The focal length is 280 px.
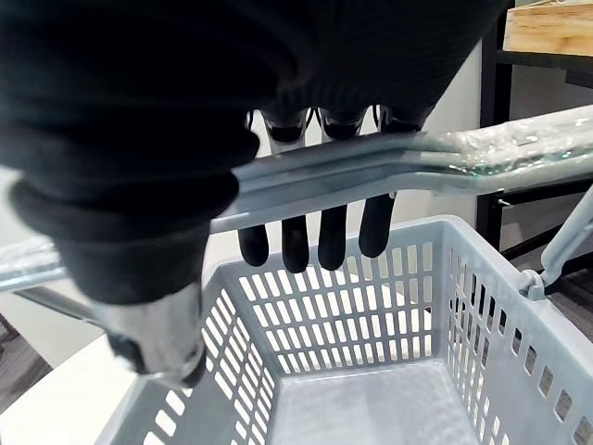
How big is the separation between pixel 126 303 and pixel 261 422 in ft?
1.017

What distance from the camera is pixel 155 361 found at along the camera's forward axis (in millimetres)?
76

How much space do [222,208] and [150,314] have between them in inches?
1.28

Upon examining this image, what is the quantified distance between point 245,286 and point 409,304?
0.601 feet

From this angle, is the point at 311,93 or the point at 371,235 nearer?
the point at 311,93

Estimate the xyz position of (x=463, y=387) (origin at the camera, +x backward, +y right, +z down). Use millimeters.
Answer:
(-273, 171, 151)

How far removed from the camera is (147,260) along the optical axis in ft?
0.193

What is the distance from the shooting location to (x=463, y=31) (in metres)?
0.056

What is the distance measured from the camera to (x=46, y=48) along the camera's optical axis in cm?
3.7

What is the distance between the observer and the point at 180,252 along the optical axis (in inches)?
2.42

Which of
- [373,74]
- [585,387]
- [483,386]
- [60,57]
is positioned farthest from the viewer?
[483,386]

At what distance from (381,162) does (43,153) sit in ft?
0.255

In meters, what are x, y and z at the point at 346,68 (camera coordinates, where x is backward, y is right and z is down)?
(-0.063, 0.013, -0.037)

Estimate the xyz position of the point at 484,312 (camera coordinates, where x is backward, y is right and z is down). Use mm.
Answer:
(-206, 144, 59)

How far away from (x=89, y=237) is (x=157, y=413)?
17.9 cm

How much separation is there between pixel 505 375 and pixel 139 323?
228 mm

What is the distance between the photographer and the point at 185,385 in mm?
89

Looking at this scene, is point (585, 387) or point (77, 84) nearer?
point (77, 84)

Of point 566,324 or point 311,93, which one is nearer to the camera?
point 311,93

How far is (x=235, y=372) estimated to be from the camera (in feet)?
0.948

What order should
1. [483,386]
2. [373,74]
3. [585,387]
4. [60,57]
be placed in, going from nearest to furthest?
[60,57] → [373,74] → [585,387] → [483,386]

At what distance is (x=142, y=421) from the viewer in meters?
0.169

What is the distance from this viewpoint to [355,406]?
1.044ft
